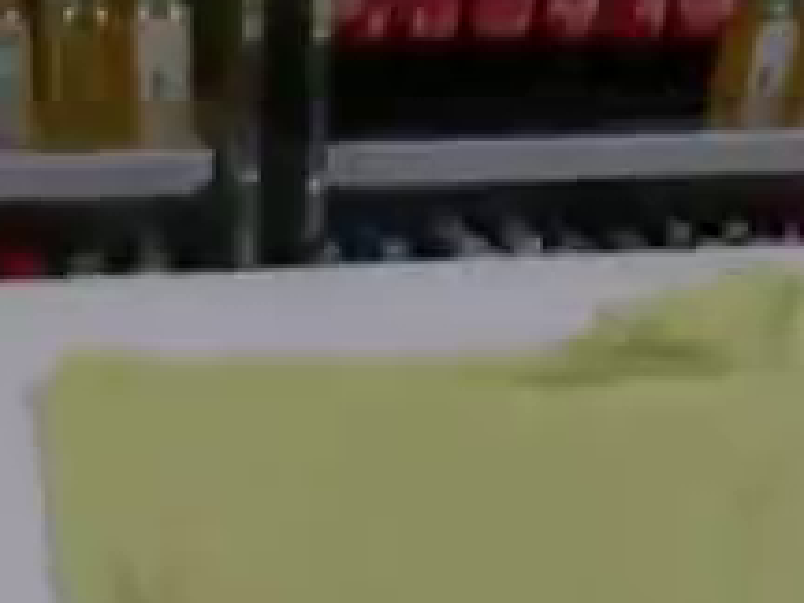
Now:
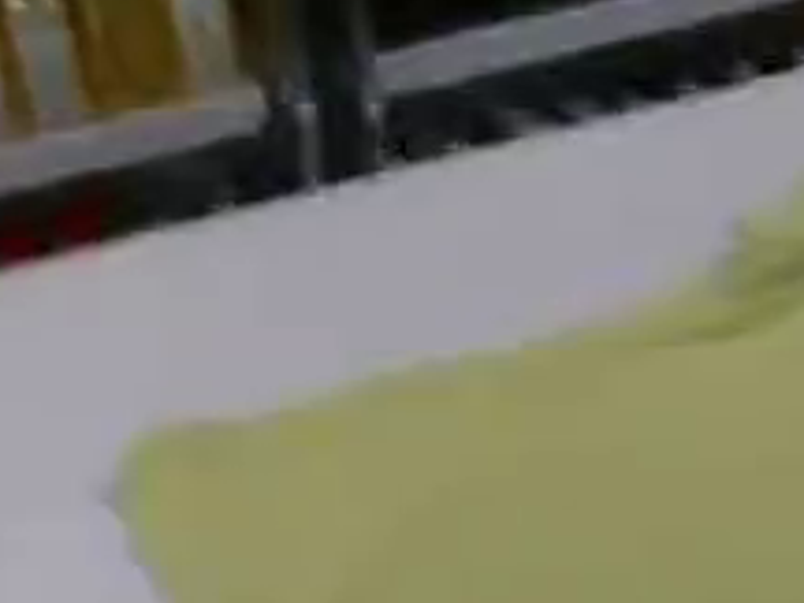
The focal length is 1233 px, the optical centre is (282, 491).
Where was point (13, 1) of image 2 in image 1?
out of view
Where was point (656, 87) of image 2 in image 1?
[599, 236]
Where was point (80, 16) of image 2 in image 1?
[42, 46]
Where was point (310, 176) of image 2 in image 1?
[245, 254]
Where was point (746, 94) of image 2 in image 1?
[677, 257]
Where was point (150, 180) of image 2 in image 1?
[85, 219]
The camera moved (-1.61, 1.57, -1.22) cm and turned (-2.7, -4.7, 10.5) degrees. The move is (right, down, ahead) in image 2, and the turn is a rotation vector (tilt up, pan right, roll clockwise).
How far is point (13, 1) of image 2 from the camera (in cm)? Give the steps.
Match in image 1: out of view, so can't triangulate
Depth ≈ 108.9 cm
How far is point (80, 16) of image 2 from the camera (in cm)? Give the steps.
Match in image 1: (42, 46)
Lens distortion: small
With the camera's turn undone = (42, 46) rotated by (2.7, 4.7, -10.5) degrees = (60, 29)
Shift in x = 60 − 80 = -20 px
Pixels from centre = 60 − 282 = -222 px
Depth = (focal length × move right − pixels from centre × move ahead) / shift = (1233 × (-1.61) − (-222) × (-1.22)) / (-20) = (-1985.13 − 270.84) / (-20) = -2255.97 / (-20) = 112.8 cm
